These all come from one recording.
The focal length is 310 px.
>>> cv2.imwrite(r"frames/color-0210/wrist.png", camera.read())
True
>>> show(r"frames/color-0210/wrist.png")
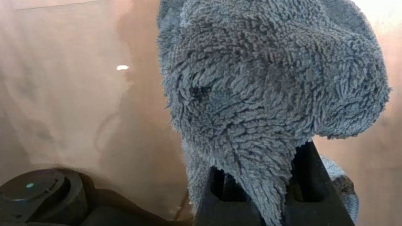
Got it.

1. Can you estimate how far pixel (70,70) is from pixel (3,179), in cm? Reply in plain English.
Between pixel (3,179) and pixel (70,70), the distance is 25.9cm.
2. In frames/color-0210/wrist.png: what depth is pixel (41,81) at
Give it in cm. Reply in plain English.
The distance between the lens and pixel (41,81) is 49.6cm.
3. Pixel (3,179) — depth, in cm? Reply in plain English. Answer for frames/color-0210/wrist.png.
From where the picture was taken, pixel (3,179) is about 58.2cm away.
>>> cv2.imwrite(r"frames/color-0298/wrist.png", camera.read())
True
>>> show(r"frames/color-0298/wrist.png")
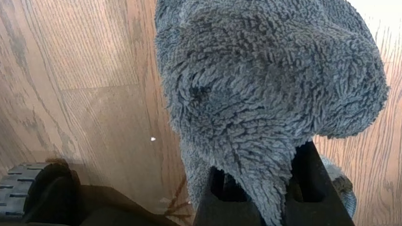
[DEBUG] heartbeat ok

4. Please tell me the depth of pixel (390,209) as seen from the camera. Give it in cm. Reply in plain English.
The estimated depth of pixel (390,209) from the camera is 52.9cm.
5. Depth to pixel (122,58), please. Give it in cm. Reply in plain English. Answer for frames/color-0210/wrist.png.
Pixel (122,58) sits 46.6cm from the camera.
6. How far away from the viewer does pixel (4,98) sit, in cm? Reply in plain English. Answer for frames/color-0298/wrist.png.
The camera is separated from pixel (4,98) by 51.4cm.
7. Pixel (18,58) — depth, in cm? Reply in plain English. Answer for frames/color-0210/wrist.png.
Pixel (18,58) appears at a camera distance of 48.5cm.
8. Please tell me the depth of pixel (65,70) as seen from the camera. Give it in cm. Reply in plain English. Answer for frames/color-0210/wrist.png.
Looking through the camera, pixel (65,70) is about 48.4cm away.
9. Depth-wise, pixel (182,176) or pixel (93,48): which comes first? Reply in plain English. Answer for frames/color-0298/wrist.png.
Looking at pixel (182,176) and pixel (93,48), the camera sits closer to pixel (93,48).
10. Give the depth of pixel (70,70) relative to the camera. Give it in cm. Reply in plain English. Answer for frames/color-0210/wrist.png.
The scene depth at pixel (70,70) is 48.3cm.
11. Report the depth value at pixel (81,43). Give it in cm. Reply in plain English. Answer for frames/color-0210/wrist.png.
Seen from the camera, pixel (81,43) lies at a depth of 46.4cm.
